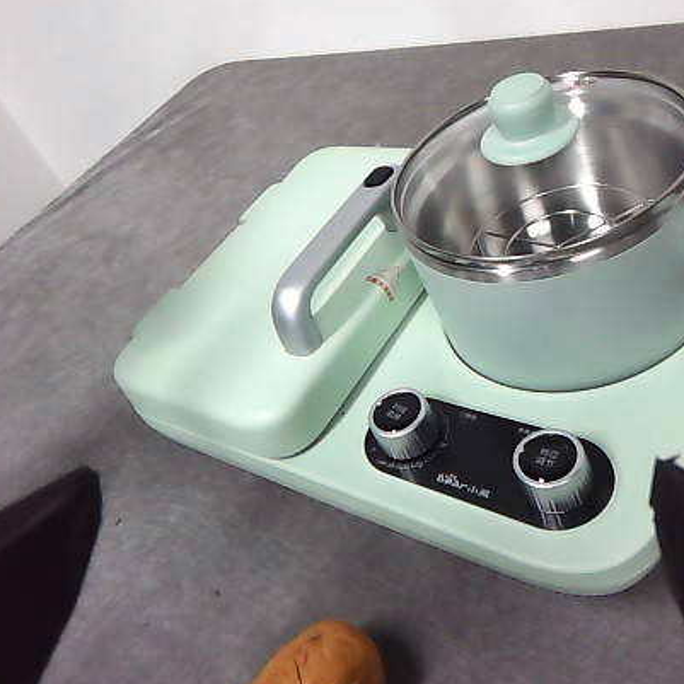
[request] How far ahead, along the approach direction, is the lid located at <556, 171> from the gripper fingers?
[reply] 0.311 meters forward.
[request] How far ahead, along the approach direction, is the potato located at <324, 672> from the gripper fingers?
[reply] 0.156 meters forward.
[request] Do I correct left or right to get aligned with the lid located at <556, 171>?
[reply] Should be right.
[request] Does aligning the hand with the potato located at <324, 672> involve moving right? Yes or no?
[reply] No.
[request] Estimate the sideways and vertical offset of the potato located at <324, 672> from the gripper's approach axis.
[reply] Shift 0.023 meters left and 0.205 meters down.
